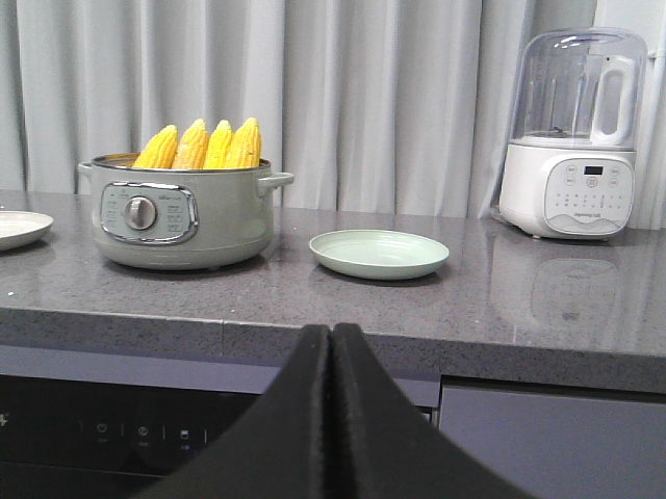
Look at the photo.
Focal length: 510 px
farther one between pixel (63,126) and the white kitchen appliance seen at (570,140):
Pixel (63,126)
distance the white kitchen appliance seen at (570,140) to the corn seen at (203,146):
61.7 cm
depth to the corn seen at (203,146):
78.6 cm
camera range to pixel (127,315):
52.9 cm
pixel (366,239) z distance from camera:
80.2 cm
pixel (162,42) rearward offset from pixel (586,262):
28.5 cm
